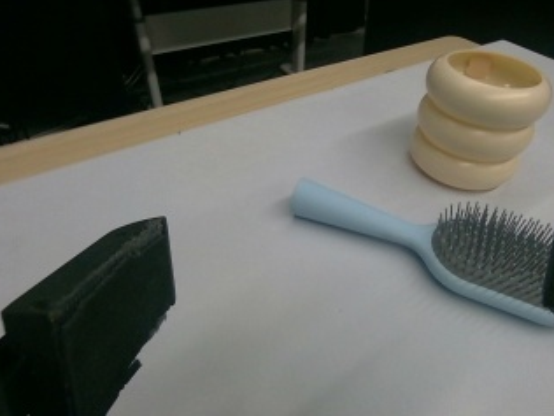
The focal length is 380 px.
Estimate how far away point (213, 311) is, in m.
0.245
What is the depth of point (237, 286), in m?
0.260
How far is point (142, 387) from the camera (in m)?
0.208
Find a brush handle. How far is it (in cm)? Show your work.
Location: (319, 204)
Opposite edges: (293, 193), (414, 243)
Apparent span = √((414 − 293)² + (243 − 193)²) = 131 px
True span ≈ 10.0 cm
Depth = focal length × true span / apparent span = 380 × 10.0 / 131 = 29.0 cm
